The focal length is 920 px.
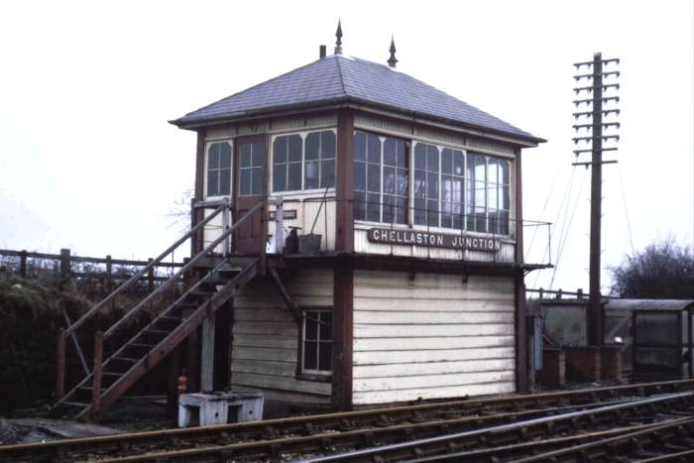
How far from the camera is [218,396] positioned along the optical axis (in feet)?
43.7

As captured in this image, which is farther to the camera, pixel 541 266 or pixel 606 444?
pixel 541 266

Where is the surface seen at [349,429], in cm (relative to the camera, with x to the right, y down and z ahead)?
(4, 283, 1310)

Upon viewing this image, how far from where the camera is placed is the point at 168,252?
15359 millimetres

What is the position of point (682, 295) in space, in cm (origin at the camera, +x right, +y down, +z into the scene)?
(1655, 318, 4531)

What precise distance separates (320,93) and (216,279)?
12.0ft

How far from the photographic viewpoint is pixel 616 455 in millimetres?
11695

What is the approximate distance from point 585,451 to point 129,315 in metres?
6.81

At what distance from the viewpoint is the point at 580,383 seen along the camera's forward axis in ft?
76.2

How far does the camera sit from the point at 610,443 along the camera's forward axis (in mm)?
11742

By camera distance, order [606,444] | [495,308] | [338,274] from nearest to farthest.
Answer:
1. [606,444]
2. [338,274]
3. [495,308]

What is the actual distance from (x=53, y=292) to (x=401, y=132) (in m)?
6.91

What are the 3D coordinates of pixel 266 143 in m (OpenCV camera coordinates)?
(-1.45, -1.58, 16.50)

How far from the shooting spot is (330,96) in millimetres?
15477

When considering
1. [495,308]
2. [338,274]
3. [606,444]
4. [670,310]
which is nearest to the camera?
[606,444]

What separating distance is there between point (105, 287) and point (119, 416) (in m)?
4.14

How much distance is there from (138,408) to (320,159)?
17.8 ft

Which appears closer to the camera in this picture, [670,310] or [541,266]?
[541,266]

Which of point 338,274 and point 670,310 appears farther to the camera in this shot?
point 670,310

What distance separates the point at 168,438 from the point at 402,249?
627cm

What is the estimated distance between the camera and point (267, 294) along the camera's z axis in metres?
16.5

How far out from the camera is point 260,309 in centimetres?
1661

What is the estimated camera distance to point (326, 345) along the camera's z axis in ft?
51.3
